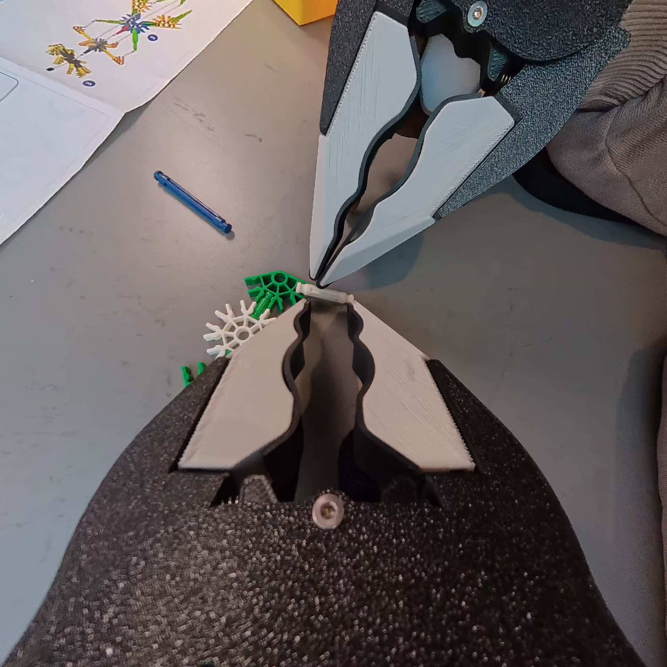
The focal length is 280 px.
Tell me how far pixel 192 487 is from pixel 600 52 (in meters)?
0.17

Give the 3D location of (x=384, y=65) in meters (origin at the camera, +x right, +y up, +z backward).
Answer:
(0.019, 0.099, -0.103)

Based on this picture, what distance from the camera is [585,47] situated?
0.09m

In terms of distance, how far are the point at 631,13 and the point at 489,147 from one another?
0.11 m

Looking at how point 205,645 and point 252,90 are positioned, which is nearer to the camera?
point 205,645

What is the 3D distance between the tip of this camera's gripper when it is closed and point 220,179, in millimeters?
112

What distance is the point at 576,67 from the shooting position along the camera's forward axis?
9.3 cm

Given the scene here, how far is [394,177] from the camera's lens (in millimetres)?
198

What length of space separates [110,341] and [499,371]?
0.21 m

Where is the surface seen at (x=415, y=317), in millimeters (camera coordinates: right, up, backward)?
(50, 10, -169)

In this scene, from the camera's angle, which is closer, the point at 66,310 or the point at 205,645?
the point at 205,645

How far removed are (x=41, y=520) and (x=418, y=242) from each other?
0.23 m

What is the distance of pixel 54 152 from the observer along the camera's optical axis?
165 mm

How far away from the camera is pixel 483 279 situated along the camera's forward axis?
18.4 cm

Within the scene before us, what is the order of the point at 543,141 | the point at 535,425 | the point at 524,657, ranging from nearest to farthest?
the point at 524,657 < the point at 543,141 < the point at 535,425

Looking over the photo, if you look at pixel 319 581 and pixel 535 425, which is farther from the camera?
pixel 535 425

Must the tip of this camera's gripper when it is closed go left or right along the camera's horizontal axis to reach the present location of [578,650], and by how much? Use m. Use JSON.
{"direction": "right", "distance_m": 0.033}

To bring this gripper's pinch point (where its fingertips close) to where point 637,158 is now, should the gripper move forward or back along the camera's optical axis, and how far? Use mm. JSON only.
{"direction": "forward", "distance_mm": 21}

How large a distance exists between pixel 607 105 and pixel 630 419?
18.6cm

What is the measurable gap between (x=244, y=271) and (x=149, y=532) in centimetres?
13.3

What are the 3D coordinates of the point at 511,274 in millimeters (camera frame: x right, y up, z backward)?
(120, 40, -189)

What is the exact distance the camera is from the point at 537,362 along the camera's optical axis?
0.17 meters

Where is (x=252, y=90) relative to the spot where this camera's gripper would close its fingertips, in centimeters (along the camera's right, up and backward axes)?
(-5.9, 16.1, -4.9)

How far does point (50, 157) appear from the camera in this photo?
163 millimetres

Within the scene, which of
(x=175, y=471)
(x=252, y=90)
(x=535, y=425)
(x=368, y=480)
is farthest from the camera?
(x=252, y=90)

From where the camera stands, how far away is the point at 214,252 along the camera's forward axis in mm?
162

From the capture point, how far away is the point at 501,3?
0.09 m
